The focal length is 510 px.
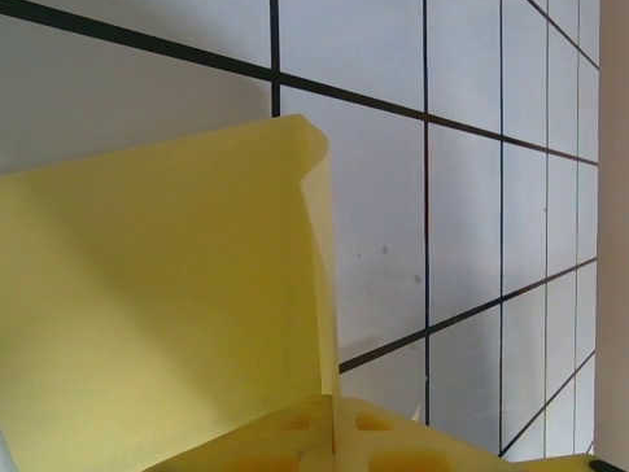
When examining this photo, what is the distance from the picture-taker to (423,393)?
0.240 m

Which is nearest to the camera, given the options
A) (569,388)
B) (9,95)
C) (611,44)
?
(9,95)

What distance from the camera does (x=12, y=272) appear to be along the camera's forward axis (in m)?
0.102

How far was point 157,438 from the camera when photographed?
126 millimetres

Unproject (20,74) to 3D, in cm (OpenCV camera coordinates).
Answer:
(-5.9, -3.2, 10.3)

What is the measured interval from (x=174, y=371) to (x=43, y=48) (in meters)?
0.080

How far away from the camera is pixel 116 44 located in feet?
0.389

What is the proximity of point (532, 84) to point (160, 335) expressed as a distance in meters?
0.328

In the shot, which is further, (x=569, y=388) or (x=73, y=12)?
(x=569, y=388)

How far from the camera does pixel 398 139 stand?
8.55 inches

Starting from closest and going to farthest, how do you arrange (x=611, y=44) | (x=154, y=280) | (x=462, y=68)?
(x=154, y=280) < (x=462, y=68) < (x=611, y=44)

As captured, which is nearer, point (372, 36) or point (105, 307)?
point (105, 307)

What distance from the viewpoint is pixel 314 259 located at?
16.9 centimetres

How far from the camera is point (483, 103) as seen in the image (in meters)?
0.289

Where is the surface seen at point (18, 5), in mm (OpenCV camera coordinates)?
(-59, -46, 102)

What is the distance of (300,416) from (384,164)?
0.469 feet

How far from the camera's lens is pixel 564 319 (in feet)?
1.462

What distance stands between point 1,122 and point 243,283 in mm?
71

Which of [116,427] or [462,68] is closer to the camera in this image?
[116,427]

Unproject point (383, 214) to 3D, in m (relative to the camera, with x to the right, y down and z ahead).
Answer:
(0.028, -0.009, 0.209)

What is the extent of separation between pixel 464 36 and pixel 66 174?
22.6cm

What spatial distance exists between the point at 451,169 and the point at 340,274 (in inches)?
4.15

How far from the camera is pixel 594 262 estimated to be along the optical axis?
0.538 meters
